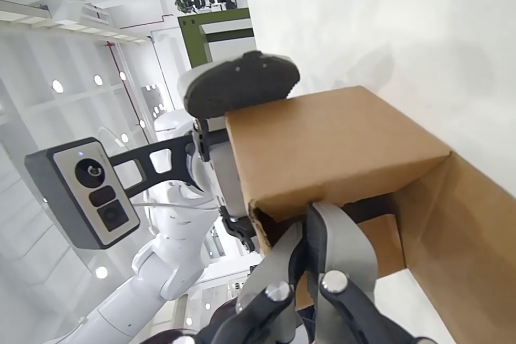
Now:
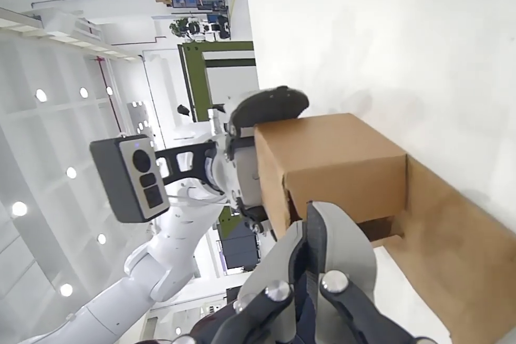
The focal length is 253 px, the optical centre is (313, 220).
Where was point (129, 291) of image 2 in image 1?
[138, 292]
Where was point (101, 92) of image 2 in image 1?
[115, 78]
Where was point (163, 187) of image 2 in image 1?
[127, 200]
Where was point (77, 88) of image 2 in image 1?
[91, 76]
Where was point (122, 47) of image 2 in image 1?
[130, 29]
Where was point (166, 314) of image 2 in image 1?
[195, 291]
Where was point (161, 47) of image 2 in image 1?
[169, 26]
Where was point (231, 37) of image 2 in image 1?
[238, 8]
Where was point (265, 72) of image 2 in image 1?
[263, 41]
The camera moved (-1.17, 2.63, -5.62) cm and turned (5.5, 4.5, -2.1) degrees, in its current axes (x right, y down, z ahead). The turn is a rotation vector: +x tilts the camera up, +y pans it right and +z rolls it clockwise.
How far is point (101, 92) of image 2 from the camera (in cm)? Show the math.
Same point in image 1: (115, 78)
Lens distortion: too large to triangulate
Depth ≈ 571.7 cm
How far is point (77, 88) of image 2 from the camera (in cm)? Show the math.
Same point in image 1: (91, 76)
Lens distortion: too large to triangulate
Depth ≈ 503.7 cm
